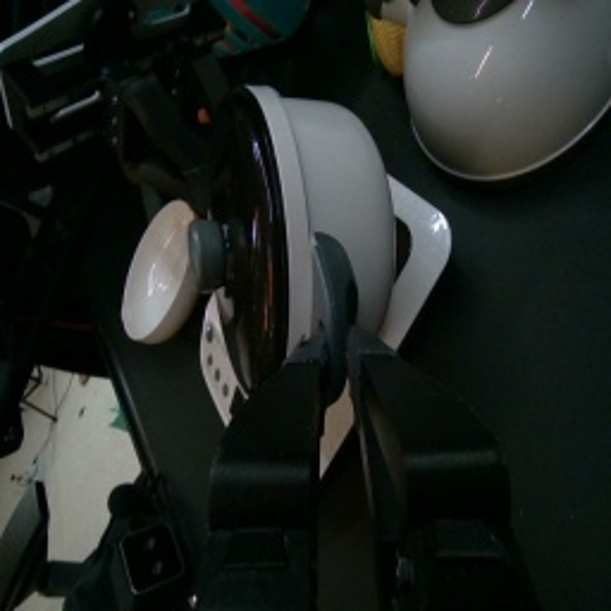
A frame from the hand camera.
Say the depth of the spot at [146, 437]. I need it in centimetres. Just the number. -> 41.1
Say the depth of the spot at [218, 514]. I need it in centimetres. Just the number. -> 7.0
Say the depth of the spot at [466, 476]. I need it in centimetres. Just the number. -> 7.1
